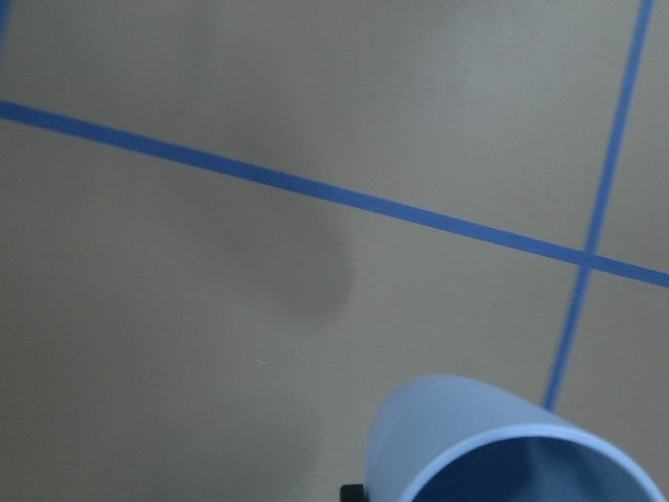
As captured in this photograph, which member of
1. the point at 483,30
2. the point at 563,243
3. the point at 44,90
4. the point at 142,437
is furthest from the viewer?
the point at 563,243

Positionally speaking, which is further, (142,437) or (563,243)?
(563,243)

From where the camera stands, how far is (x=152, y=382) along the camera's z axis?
29.8cm

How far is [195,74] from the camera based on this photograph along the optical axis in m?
0.291

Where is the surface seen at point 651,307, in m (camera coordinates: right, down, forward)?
(0.235, 0.040, 0.359)

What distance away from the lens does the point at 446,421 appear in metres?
0.182

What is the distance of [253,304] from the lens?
0.306m

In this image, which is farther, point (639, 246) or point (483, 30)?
point (639, 246)

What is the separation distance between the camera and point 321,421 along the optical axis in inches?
12.54

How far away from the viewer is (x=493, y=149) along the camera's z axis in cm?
32.8

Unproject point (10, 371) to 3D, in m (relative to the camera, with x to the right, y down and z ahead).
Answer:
(-0.189, 0.069, 0.283)

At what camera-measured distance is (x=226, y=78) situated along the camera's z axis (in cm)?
29.4

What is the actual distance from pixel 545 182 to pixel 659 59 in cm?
12.6

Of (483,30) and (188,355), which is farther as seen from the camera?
(483,30)

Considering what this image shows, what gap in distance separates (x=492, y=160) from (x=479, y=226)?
0.045 metres

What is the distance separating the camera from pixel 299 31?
0.300m

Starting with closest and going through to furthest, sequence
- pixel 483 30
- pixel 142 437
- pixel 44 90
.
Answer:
pixel 44 90 → pixel 142 437 → pixel 483 30

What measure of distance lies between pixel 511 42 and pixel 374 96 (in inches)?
4.05

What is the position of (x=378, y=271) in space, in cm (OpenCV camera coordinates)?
(2.9, 1.2, 31.9)

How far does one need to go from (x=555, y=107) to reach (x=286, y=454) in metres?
0.295

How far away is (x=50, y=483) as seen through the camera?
0.290m

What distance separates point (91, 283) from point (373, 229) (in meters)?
0.175

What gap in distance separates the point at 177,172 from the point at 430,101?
0.167 meters
